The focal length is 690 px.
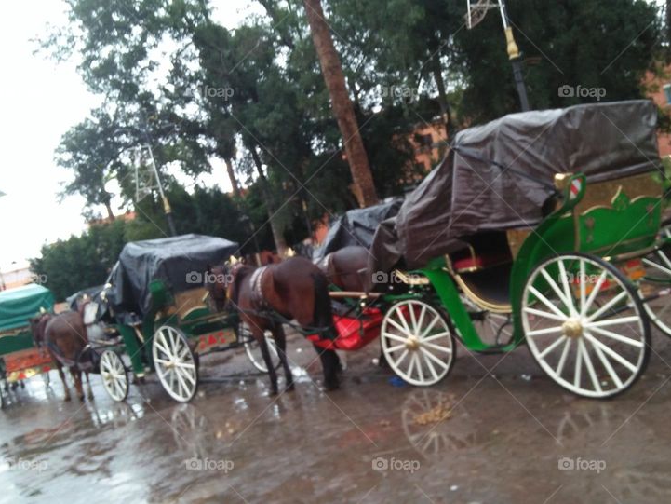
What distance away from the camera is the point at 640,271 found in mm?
5650

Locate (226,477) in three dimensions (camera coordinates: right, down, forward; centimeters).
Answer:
(-91, 189, 586)

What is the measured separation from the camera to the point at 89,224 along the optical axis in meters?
38.4

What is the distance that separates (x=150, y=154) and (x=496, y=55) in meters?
12.4

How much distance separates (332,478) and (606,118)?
3.63 metres

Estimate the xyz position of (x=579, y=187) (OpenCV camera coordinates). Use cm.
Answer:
(179, -47, 498)

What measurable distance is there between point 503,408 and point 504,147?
218 centimetres

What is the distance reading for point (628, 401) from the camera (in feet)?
16.7

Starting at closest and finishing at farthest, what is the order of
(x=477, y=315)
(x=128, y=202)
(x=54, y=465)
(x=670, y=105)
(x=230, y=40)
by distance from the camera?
(x=477, y=315)
(x=54, y=465)
(x=230, y=40)
(x=128, y=202)
(x=670, y=105)

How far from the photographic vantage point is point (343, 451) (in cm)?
574

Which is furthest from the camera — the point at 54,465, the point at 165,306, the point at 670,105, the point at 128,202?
the point at 670,105

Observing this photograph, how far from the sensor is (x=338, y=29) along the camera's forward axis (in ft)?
70.9

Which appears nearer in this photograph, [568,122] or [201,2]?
[568,122]

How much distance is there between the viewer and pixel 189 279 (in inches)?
386

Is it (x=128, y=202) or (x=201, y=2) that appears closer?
(x=201, y=2)

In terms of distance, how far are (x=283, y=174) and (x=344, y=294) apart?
20415 mm

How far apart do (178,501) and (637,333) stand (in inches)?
163

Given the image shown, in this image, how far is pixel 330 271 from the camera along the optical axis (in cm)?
827

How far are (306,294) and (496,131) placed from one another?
10.2ft

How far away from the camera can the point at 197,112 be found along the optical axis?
27683mm

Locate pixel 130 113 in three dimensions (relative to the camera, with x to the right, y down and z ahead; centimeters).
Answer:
(-800, -543, 2761)

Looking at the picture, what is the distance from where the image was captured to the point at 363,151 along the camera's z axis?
46.6 ft

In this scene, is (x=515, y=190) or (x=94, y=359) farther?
(x=94, y=359)
